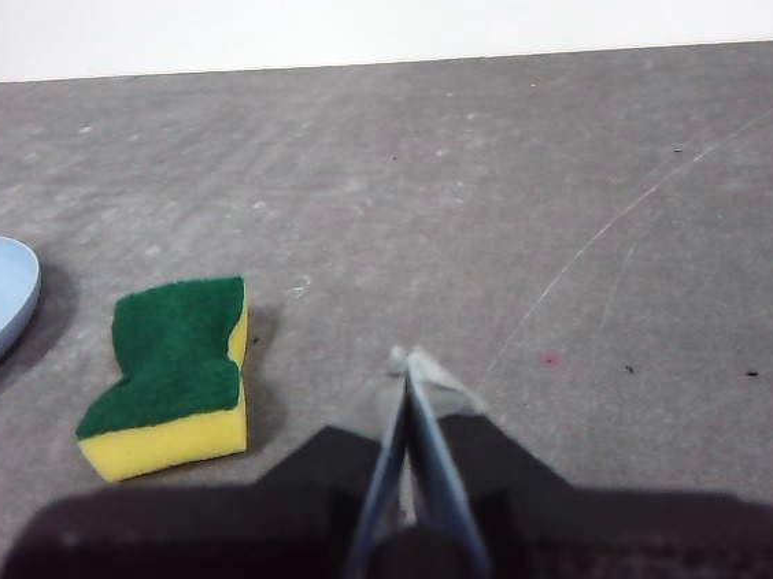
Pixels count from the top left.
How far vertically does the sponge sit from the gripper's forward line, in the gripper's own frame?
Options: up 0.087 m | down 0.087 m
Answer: down 0.087 m
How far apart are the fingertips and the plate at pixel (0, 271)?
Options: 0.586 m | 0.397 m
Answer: 0.397 m
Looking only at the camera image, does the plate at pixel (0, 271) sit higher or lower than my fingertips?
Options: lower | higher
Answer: higher
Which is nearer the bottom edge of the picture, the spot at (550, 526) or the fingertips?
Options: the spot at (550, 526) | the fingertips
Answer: the spot at (550, 526)
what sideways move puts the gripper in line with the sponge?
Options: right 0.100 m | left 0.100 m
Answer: left 0.100 m
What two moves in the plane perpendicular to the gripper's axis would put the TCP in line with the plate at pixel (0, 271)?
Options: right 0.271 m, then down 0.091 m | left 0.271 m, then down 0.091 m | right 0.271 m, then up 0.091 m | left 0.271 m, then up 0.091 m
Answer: left 0.271 m, then down 0.091 m
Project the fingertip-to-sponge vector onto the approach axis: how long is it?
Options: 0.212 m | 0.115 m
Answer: 0.115 m
